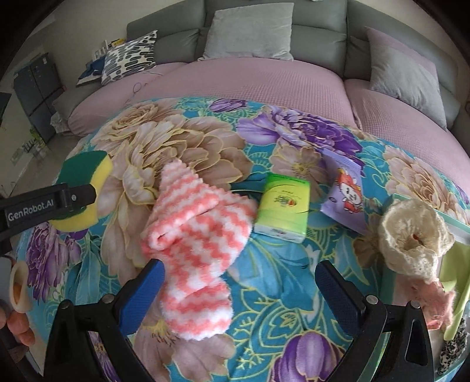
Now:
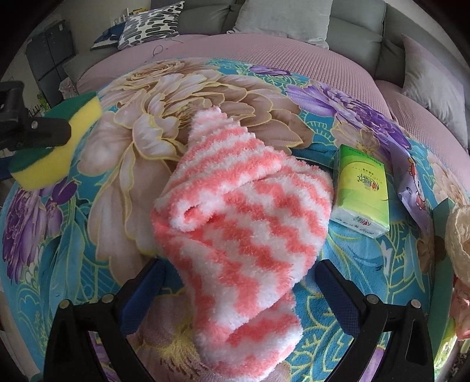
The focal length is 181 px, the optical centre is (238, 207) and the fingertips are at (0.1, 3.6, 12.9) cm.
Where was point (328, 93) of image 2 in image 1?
[276, 117]
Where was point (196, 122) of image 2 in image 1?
[163, 174]
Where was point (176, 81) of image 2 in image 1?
[151, 131]
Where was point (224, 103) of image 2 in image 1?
[186, 150]
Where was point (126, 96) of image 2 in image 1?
[114, 147]
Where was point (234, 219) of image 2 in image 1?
[185, 240]
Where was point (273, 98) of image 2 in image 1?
[224, 137]
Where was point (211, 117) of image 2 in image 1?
[174, 168]
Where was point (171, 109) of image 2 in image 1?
[148, 160]
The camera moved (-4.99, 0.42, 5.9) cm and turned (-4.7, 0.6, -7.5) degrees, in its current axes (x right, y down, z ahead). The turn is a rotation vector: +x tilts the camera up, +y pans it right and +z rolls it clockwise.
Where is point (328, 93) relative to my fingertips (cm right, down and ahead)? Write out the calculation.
In image 1: (276, 117)
Lens distortion: too large to triangulate
Depth by eye: about 20.3 cm
Right of the camera: about 13.3 cm
Down from the camera: about -16.9 cm
Offset = (right, down, depth) - fingertips = (13.3, -16.9, 20.3) - (0.1, 3.6, 12.9) = (13.2, -20.5, 7.4) cm
Would the fingertips close on that exact spot? no
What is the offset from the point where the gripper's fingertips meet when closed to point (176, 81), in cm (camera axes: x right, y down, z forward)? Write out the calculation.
In image 1: (151, 131)
Lens distortion: too large to triangulate
Depth by eye: about 20.6 cm
Right of the camera: about -9.0 cm
Down from the camera: about -18.5 cm
Offset = (right, down, depth) - fingertips = (-9.0, -18.5, 20.6) - (0.1, 3.6, 12.9) = (-9.1, -22.1, 7.7) cm
Would the fingertips close on that exact spot? no
